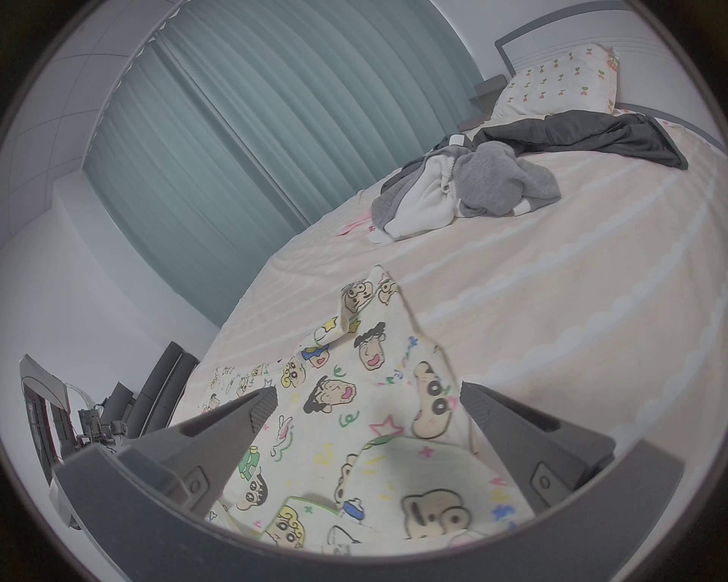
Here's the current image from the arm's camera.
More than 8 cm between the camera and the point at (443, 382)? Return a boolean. True
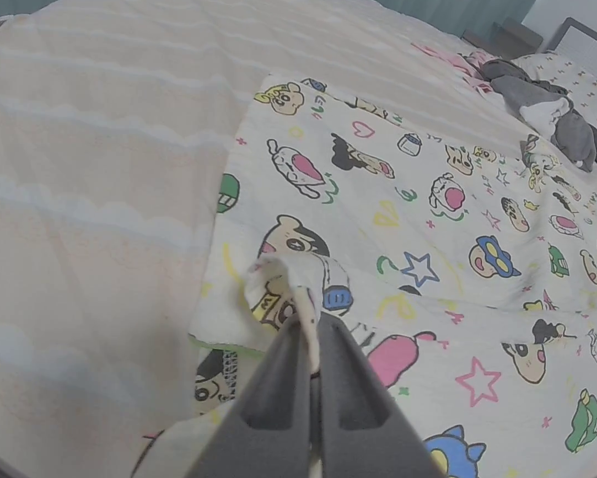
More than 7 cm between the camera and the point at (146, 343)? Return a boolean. True
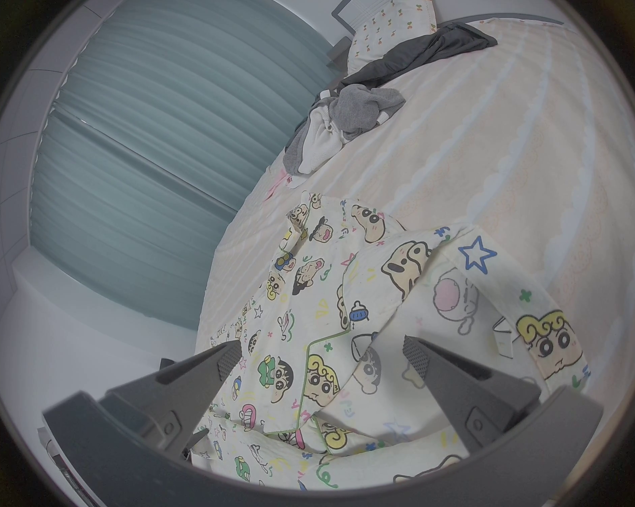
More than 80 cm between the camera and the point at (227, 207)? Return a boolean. True
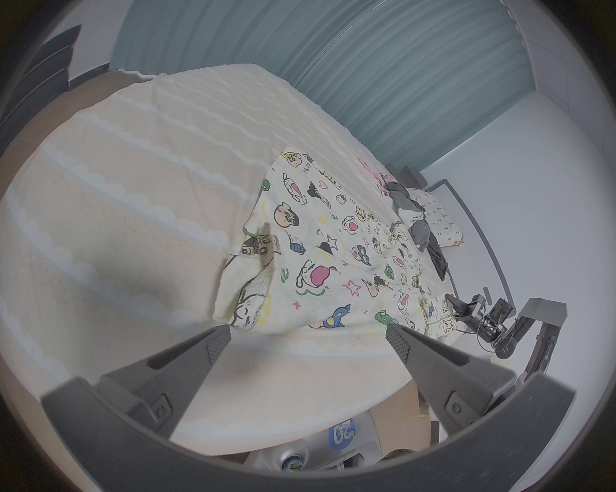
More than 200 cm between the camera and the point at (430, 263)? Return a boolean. False
